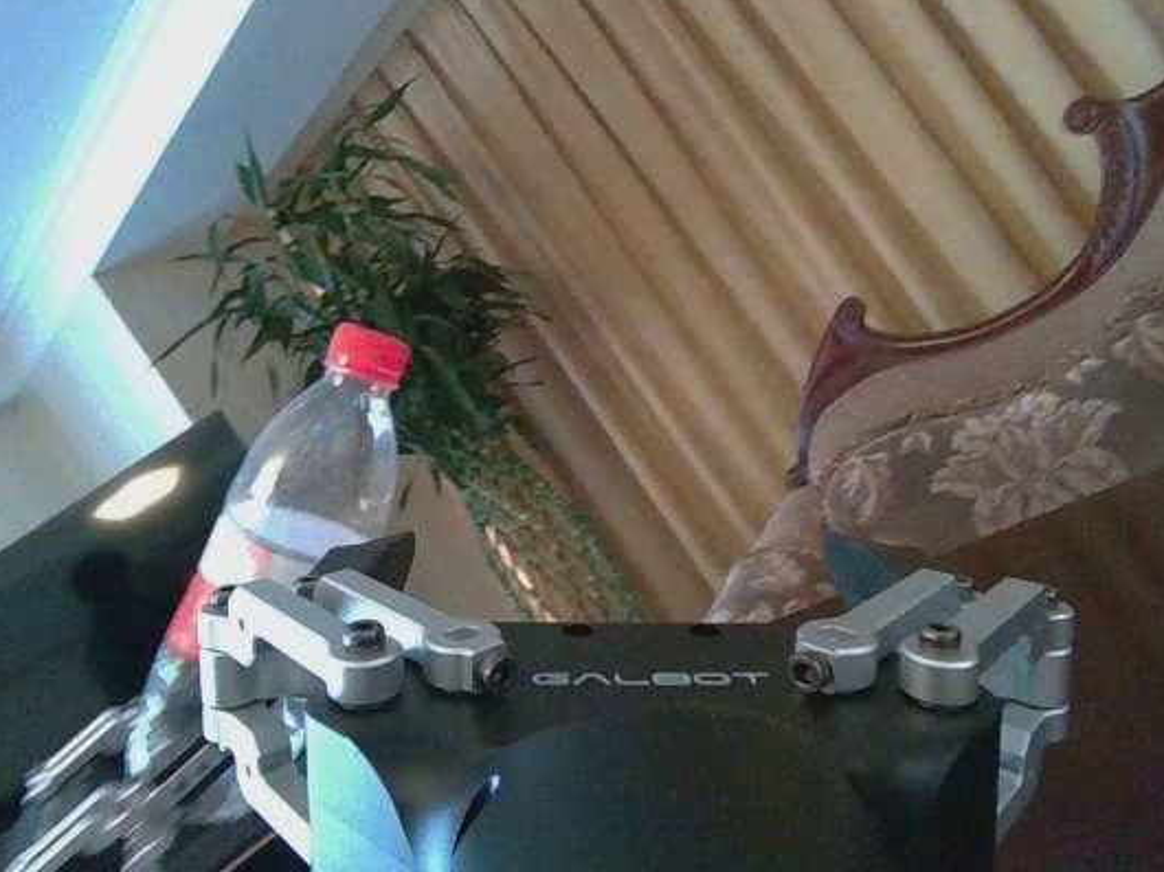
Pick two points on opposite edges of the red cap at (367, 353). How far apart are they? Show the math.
Actual size: about 3.2 cm
Opposite edges: (329, 343), (407, 365)
Size in pixels = sqrt((407 - 329)^2 + (365 - 343)^2) = 81 px
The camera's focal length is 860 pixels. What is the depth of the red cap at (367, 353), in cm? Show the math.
Depth = focal length * actual size / size in pixels = 860 * 3.2 / 81 = 34.0 cm
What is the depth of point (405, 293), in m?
2.18
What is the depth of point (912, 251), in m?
2.22
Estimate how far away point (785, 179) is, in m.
2.32
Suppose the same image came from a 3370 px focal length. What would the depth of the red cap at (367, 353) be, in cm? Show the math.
Depth = focal length * actual size / size in pixels = 3370 * 3.2 / 81 = 133.1 cm
